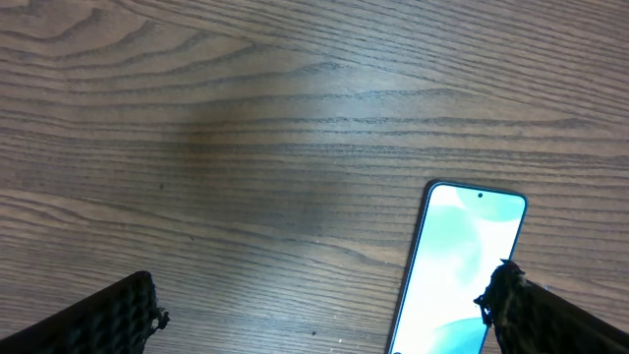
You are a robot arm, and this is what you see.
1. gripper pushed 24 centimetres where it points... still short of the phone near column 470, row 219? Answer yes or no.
no
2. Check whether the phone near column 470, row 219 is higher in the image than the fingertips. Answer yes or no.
Yes.
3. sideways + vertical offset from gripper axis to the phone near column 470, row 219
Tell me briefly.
The gripper should go 11.2 centimetres right and 5.5 centimetres down.
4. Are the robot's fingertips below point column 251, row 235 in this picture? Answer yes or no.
Yes.
